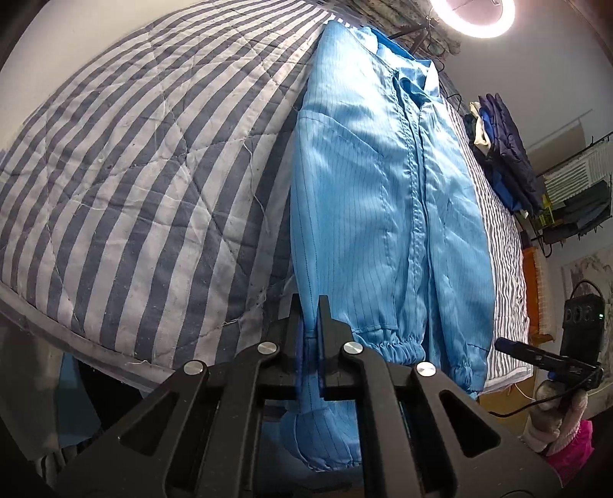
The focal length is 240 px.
1. From the camera's point of view, is the spot at 153,288 or the spot at 271,74 farther away?
spot at 271,74
2. What distance separates the spot at 170,173 from the camera (inches)? Roughly is fine.
5
3. What depth would a depth sensor at the camera report for the spot at 122,138 (inches)? Roughly is fine.
4
4. camera distance: the spot at 261,85 less than the spot at 158,284?
no
5. How far apart are the spot at 158,284 and the spot at 261,85 in real space, point to point (inches)? Roughly is fine.
7
6. camera to the spot at 187,252 distance pls
I need it in inches. Roughly is fine.
4
7. Estimate the real-world distance between the spot at 122,138 and the spot at 271,74. I need it in inches. Roughly is fine.
6
